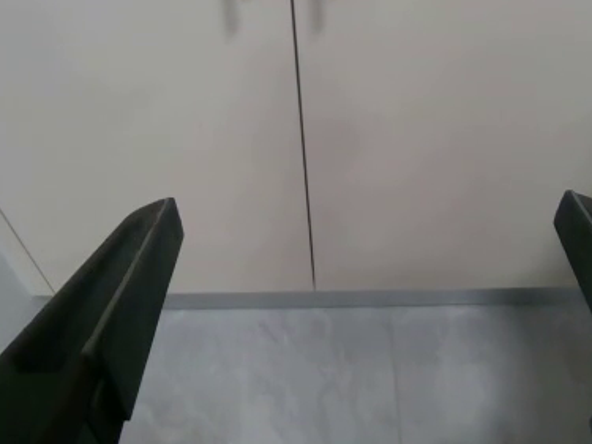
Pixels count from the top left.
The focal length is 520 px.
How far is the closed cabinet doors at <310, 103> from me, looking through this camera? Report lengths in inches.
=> 21.8in
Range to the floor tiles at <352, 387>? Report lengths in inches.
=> 31.0in
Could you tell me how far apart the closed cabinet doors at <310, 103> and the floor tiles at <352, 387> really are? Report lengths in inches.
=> 18.2in
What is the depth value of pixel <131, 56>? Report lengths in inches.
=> 20.6in
